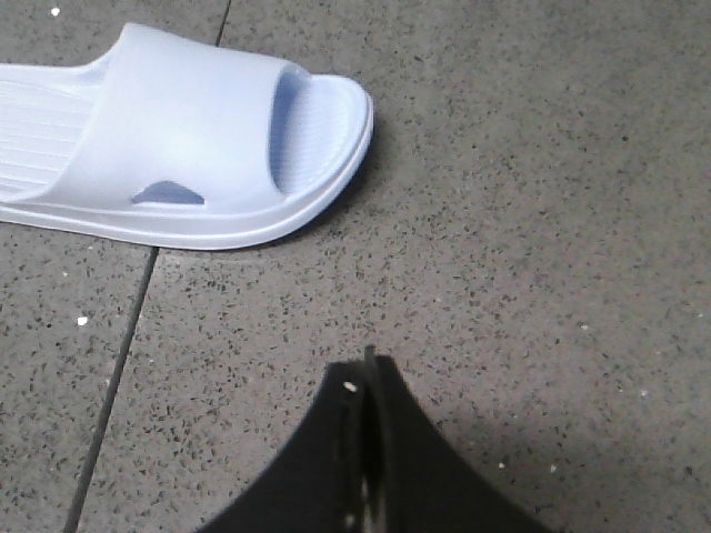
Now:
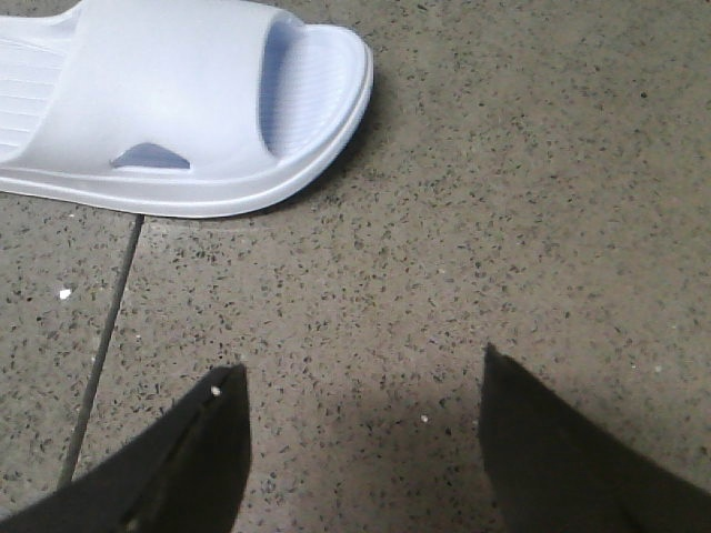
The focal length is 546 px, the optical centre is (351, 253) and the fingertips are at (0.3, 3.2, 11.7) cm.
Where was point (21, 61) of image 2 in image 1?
[50, 106]
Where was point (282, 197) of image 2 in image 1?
[289, 230]
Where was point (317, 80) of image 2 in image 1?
[322, 124]
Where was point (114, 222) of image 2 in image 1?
[131, 254]
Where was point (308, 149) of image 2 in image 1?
[313, 187]
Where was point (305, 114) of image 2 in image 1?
[310, 155]
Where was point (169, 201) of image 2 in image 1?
[183, 234]
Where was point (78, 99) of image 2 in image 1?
[104, 141]
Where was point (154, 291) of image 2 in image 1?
[167, 318]
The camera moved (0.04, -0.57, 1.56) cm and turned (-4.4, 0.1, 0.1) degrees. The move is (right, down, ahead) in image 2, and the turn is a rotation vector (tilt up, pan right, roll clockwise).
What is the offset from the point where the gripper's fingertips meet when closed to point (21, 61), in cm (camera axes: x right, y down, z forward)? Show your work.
In image 1: (50, 106)
Lens distortion: small
Without the rotation = (50, 106) rotated by (4.4, -0.1, -0.1) degrees = (41, 60)
Parallax in x = 41 − 21 = 20 px
Pixels from centre = 41 − 351 = -310 px
Depth = (focal length × move right − pixels from centre × move ahead) ÷ parallax = (546 × 0.04 − (-310) × 1.56) ÷ 20 = (21.84 − (-483.6)) ÷ 20 = 505.44 ÷ 20 = 25.3 cm
Right of the camera = (x − centre x) × depth ÷ focal length = (21 − 351) × 25.3 ÷ 546 = -15.3 cm
Down from the camera = (y − centre y) × depth ÷ focal length = (61 − 253) × 25.3 ÷ 546 = -8.9 cm
Offset = (right, down, depth) − fingertips = (-15.3, -8.9, 25.3) − (0.3, 3.2, 11.7) = (-15.6, -12.1, 13.6) cm
Between the fingers? no
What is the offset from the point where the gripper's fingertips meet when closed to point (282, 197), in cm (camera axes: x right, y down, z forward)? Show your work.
In image 1: (289, 230)
Lens distortion: small
Without the rotation = (289, 230) rotated by (4.4, -0.1, -0.1) degrees = (288, 188)
Parallax in y = 188 − 197 = -9 px, too small to triangulate
Estimated depth ≈ 23.9 cm
Right of the camera = (x − centre x) × depth ÷ focal length = (282 − 351) × 23.9 ÷ 546 = -3.0 cm
Down from the camera = (y − centre y) × depth ÷ focal length = (197 − 253) × 23.9 ÷ 546 = -2.5 cm
Offset = (right, down, depth) − fingertips = (-3.0, -2.5, 23.9) − (0.3, 3.2, 11.7) = (-3.3, -5.7, 12.2) cm
Between the fingers? no
